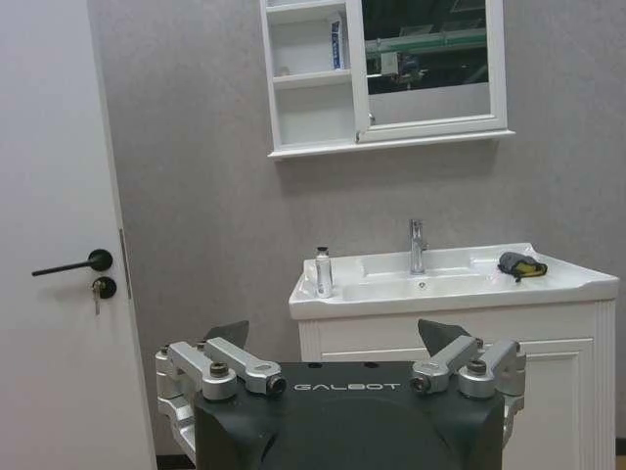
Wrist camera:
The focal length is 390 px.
Query: depth from camera for the dark towel at [520, 265]
Give it in metres. Round it. Reply in plain English.
Result: 1.2 m or so.
Query: I'm wondering how far the white washbasin at [460, 284] is from the dark towel at [520, 265]. Give it in metres. Round it. Reply in plain English.
Result: About 0.2 m apart.
Query: what is distance of the spot at [364, 259] to the camera
Give it in metres. Round it. Reply in plain English.
Result: Maybe 1.4 m.
Query: Is the cabinet at [314, 97] in front of the spot at [7, 242], as seen from the camera? Reply YES or NO.
Result: NO
